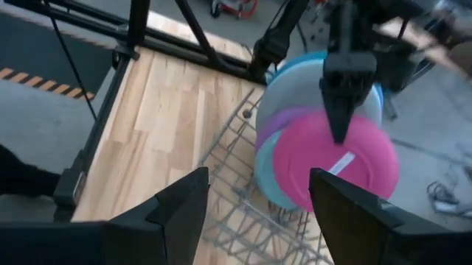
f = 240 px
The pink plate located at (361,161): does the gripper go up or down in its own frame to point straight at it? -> Down.
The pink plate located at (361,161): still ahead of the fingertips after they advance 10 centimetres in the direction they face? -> Yep.
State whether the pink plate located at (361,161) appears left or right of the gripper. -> Right.
